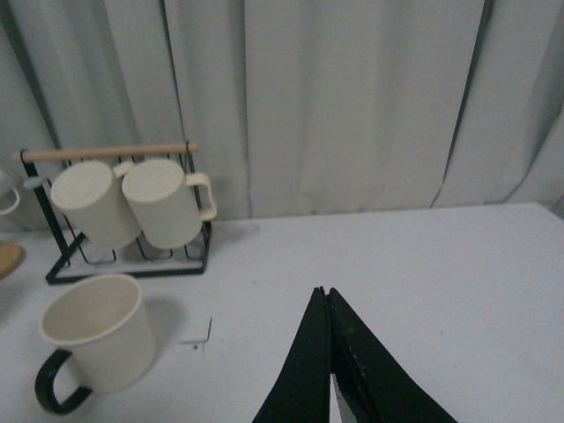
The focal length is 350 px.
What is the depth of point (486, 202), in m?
0.66
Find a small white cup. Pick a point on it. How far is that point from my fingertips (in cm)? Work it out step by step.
Where the fingertips would meet: at (310, 294), depth ≈ 10.0 cm
Small white cup: at (86, 193), depth ≈ 41.1 cm
Ahead = object depth - fingertip depth = 41.1 - 10.0 = 31.1 cm
Right of the fingertips ≈ -23.9 cm
Down from the fingertips ≈ -4.9 cm
Total distance = √(ahead² + right² + down²) = √(31.1² + (-23.9)² + (-4.9)²) = 39.5 cm
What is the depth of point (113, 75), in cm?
47.7
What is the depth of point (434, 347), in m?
0.39
